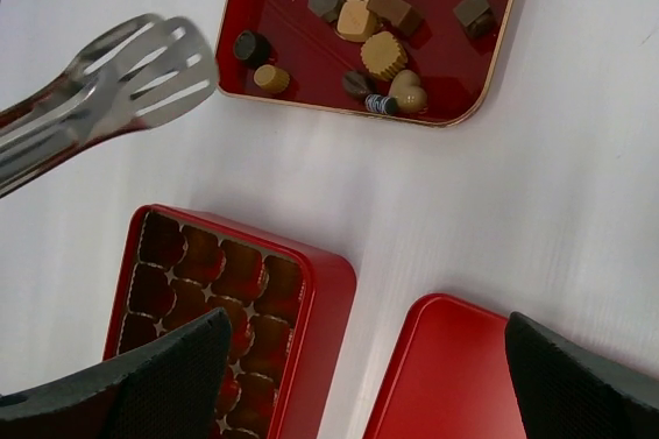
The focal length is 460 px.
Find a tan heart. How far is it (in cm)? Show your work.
Position in the image: (408, 92)
Opposite edges: (397, 75), (421, 110)
Apparent size = sqrt((421 - 397)**2 + (110 - 75)**2) = 42 px
Physical size ~ 2.9 cm
Depth = focal length * physical size / apparent size = 460 * 2.9 / 42 = 31.8 cm
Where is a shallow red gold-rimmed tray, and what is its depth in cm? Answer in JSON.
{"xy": [454, 64], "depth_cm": 30.1}
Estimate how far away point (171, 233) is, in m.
0.356
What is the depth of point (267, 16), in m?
0.377
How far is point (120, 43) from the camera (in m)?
0.223
